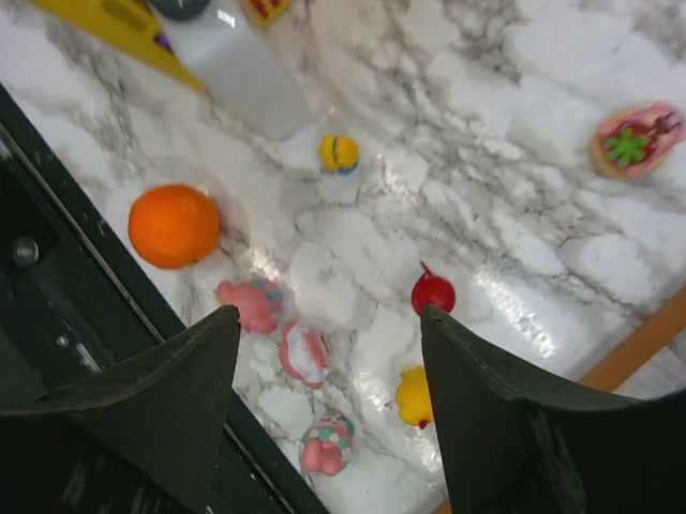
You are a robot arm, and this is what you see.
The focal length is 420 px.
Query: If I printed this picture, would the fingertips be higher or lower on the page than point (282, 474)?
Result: higher
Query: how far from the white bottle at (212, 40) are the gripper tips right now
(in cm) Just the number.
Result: 18.1
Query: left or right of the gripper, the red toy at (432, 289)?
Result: right
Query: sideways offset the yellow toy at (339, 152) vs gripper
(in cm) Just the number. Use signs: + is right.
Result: 0.2
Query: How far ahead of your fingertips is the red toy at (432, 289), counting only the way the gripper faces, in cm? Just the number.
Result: 11.2
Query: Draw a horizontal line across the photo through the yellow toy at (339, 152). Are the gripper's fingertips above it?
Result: no
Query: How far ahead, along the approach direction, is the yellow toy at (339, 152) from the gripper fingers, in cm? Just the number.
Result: 19.9
